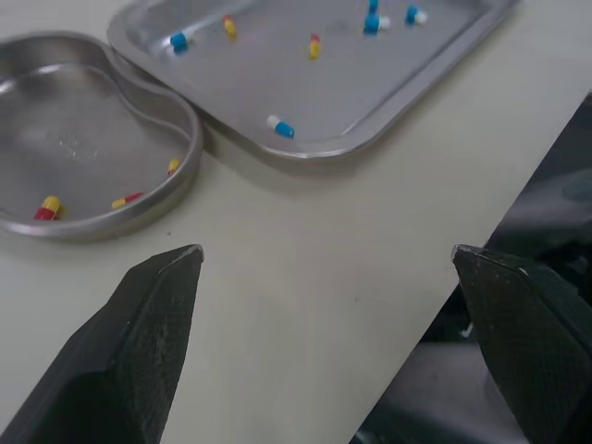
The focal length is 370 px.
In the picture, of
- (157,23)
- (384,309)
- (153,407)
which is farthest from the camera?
(157,23)

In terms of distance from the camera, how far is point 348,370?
0.154m

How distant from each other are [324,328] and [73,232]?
0.402 ft

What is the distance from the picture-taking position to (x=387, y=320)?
166 mm

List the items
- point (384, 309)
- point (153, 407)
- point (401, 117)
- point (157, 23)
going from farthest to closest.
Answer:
1. point (157, 23)
2. point (401, 117)
3. point (384, 309)
4. point (153, 407)

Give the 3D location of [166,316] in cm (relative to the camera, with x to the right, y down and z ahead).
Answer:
(-2.7, 2.0, 7.5)

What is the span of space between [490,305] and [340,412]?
89 millimetres

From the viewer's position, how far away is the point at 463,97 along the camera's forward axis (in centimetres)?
25.0

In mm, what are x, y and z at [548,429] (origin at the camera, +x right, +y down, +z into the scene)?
(45, 38, 65)

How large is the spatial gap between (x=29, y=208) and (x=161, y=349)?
174mm

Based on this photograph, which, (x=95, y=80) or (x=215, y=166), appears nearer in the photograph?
(x=215, y=166)

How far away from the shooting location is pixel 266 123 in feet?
0.740

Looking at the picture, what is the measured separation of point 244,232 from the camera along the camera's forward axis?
187 millimetres

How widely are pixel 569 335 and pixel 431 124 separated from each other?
0.197 metres

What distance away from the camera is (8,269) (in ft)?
0.579

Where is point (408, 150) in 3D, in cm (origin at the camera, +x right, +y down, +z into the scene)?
(6.8, -4.4, 22.2)

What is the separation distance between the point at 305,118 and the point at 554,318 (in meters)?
0.189

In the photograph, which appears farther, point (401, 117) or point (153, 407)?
point (401, 117)

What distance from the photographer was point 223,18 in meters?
0.299

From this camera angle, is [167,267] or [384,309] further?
[384,309]

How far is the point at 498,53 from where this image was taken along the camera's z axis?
0.278 metres

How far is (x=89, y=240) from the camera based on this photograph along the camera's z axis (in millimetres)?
184
